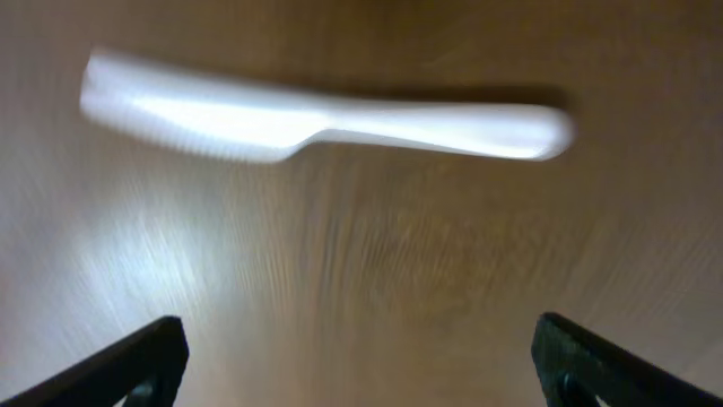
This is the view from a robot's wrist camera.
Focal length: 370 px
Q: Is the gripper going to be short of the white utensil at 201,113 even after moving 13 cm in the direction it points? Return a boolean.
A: false
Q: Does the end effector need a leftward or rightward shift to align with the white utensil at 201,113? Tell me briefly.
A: With respect to the fingers, the white utensil at 201,113 is located on the left.
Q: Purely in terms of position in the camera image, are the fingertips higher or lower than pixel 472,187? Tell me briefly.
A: The fingertips are lower in the camera image.
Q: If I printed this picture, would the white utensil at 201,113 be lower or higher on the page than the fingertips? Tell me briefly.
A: In the picture, the white utensil at 201,113 appears higher than the fingertips.
